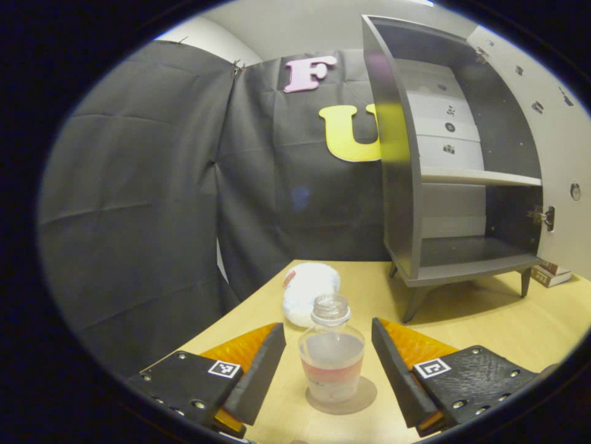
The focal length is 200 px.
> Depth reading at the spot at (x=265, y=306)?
0.456 m.
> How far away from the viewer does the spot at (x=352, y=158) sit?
0.674 m.
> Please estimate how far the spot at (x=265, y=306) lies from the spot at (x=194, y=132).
0.836 m.
